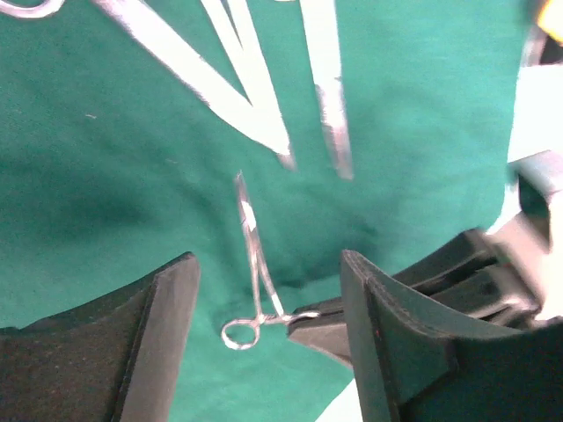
Along the camera's viewing axis, the spot at pixel (216, 85) is 15.1 centimeters out.
Between the spot at pixel (250, 158) and the spot at pixel (489, 30), the one that lies farther from the camera is the spot at pixel (489, 30).
The distance from the camera to the spot at pixel (547, 50) is 30.5 centimeters.
Looking through the camera, the spot at pixel (157, 107) is about 14.0 centimeters away.
Of the spot at pixel (155, 88) and the spot at pixel (274, 255), the camera is farther from the spot at pixel (274, 255).
